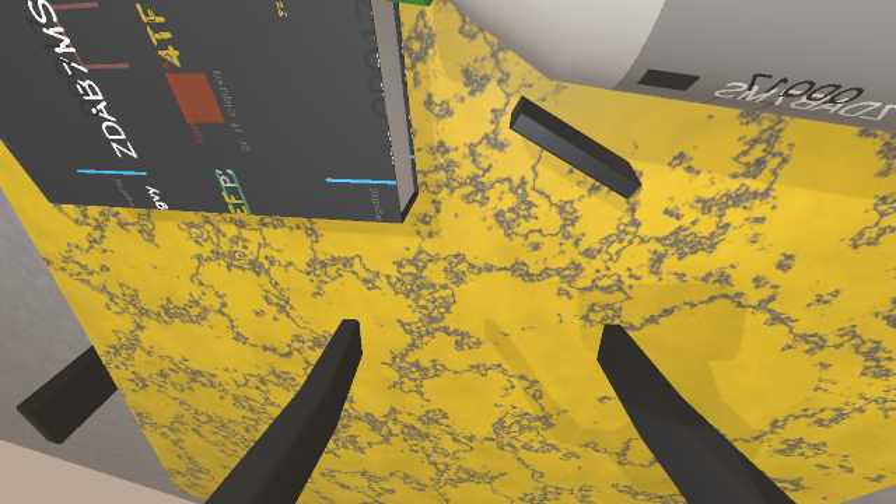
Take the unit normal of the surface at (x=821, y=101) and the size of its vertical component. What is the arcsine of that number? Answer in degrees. 41°
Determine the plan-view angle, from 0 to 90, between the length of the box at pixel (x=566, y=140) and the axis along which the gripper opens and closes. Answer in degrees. 27°
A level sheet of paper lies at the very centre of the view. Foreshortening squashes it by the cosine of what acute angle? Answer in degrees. 37°
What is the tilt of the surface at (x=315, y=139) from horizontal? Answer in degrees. 0°
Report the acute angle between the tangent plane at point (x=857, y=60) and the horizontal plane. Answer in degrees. 24°
